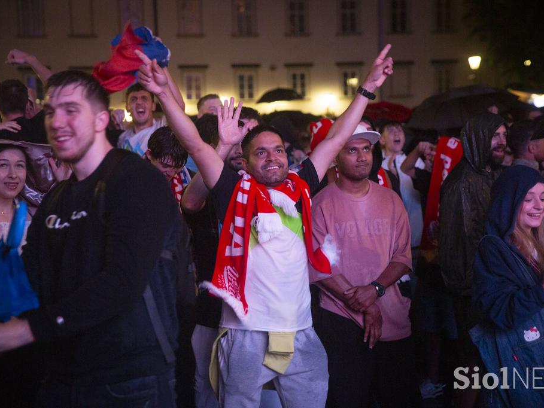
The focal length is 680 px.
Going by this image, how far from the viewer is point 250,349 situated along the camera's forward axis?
3785 millimetres

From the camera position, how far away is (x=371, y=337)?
455 cm

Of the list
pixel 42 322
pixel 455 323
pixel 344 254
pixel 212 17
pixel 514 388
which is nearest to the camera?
pixel 42 322

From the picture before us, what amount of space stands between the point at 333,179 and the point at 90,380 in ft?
10.4

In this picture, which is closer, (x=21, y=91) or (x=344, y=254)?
(x=344, y=254)

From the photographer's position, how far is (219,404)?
402 cm

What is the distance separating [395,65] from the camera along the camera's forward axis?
34.9 metres

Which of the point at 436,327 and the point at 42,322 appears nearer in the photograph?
the point at 42,322

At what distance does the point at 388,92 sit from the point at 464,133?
99.2 feet

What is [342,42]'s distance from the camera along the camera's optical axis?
34.9 metres

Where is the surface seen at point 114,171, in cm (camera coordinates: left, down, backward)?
(64, -13, -275)

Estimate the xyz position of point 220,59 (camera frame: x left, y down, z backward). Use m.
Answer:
(2.61, -7.32, -34.41)

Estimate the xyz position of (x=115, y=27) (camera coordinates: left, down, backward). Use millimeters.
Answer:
(7703, -8724, -33578)

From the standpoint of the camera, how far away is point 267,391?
4.57m

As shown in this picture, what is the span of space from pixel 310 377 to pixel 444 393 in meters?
2.50

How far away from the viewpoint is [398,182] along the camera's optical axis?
6733 millimetres

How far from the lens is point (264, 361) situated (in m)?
3.75

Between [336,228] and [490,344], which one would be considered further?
[336,228]

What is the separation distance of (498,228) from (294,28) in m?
32.3

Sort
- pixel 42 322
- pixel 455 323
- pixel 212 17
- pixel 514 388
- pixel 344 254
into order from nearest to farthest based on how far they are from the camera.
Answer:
pixel 42 322, pixel 514 388, pixel 344 254, pixel 455 323, pixel 212 17

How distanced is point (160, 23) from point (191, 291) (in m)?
32.1

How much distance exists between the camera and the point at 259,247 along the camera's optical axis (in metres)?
3.85

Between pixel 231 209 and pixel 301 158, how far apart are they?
5.14 meters
